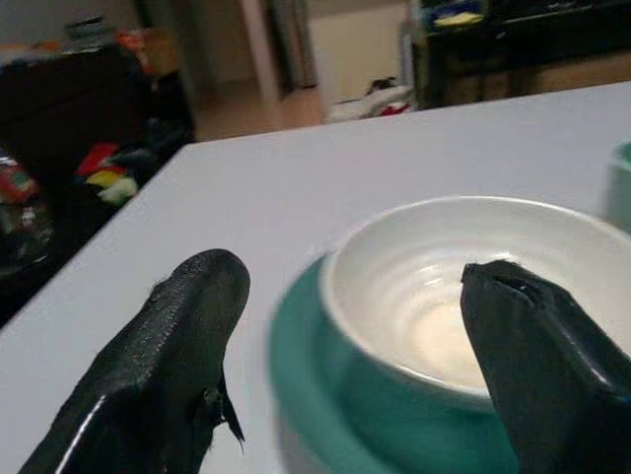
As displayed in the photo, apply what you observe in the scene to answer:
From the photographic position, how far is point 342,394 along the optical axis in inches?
9.03

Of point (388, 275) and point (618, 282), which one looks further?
point (388, 275)

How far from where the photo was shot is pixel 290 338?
0.252 m

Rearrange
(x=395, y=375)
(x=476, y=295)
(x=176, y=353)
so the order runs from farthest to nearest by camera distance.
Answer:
1. (x=395, y=375)
2. (x=476, y=295)
3. (x=176, y=353)

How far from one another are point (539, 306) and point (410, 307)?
0.193m

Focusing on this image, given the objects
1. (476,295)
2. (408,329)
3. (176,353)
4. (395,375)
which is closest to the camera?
(176,353)

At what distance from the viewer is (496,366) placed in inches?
3.39

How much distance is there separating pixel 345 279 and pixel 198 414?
0.186 meters

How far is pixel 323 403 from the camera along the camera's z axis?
21.4cm

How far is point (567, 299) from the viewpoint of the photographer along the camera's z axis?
0.236 ft

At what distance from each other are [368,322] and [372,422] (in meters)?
0.054

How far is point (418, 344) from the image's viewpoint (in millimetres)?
238

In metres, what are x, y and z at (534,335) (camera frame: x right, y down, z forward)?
(0.038, 0.017, 0.071)

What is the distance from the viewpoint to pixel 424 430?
205mm

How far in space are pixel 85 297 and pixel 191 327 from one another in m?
0.374

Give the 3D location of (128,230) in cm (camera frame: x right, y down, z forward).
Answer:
(-22.5, -0.7, 50.1)

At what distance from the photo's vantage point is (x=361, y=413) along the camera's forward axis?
8.61 inches

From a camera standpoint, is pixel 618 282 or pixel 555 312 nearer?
pixel 555 312

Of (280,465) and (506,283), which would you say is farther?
(280,465)

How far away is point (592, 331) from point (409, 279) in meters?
0.207

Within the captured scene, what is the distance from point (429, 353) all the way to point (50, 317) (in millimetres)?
331

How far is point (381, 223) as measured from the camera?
278 millimetres

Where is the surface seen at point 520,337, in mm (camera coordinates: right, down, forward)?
(37, 18, 75)
